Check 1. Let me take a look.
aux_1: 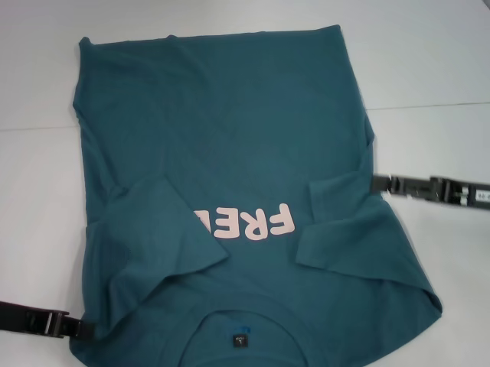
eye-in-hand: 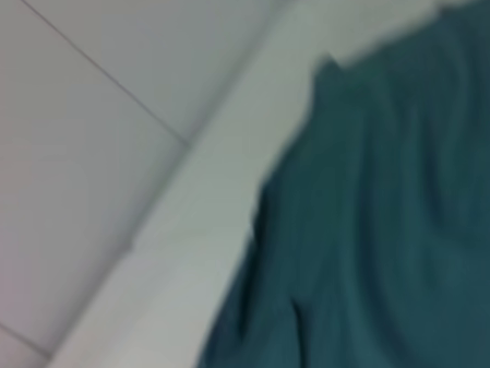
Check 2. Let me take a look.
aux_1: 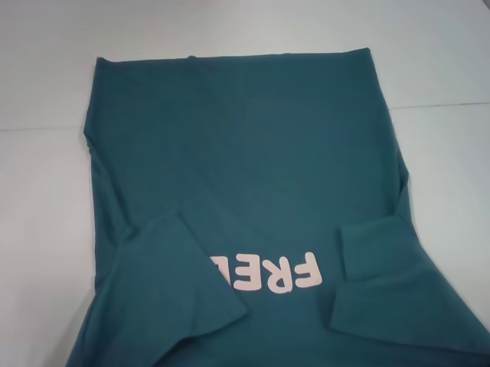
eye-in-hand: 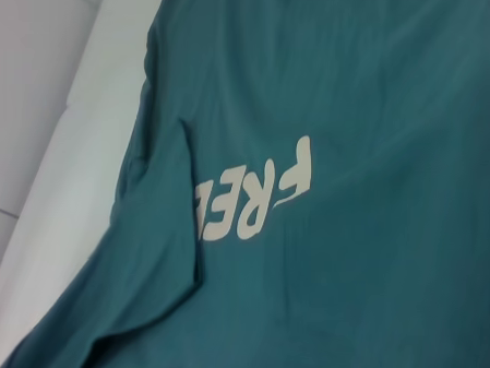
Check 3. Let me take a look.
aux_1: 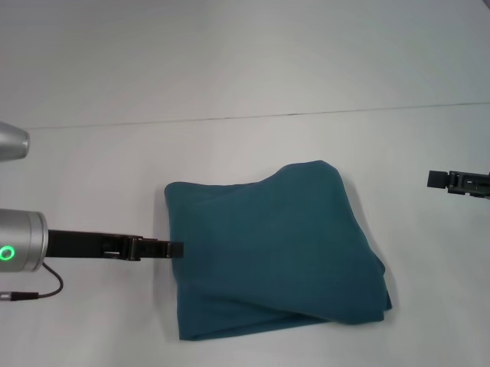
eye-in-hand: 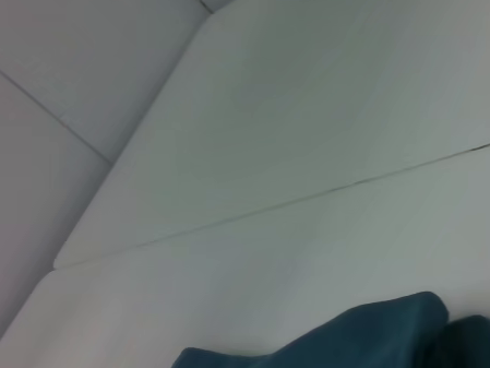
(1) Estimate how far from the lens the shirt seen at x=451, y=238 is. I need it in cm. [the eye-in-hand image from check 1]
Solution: 43.3 cm
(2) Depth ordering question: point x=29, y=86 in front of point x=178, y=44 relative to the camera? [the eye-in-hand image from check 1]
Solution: yep
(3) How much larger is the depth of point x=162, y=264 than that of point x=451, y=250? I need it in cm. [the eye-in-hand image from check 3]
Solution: 29.5 cm
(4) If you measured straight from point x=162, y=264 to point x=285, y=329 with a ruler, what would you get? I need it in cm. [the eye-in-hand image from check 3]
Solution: 25.4 cm
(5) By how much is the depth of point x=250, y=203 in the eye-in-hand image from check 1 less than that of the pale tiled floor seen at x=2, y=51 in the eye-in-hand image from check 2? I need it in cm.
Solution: 32.0 cm
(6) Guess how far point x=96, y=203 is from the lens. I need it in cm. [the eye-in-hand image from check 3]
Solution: 101.9 cm
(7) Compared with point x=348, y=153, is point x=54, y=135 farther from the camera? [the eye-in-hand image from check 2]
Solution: yep
